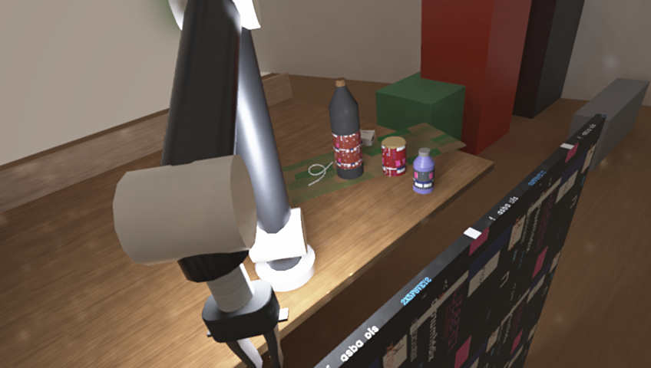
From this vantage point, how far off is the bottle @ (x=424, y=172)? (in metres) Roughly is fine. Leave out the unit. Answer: 0.96
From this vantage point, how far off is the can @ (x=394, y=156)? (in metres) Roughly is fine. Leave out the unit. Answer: 1.04
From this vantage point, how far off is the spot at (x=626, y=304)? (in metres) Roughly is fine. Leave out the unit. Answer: 1.60
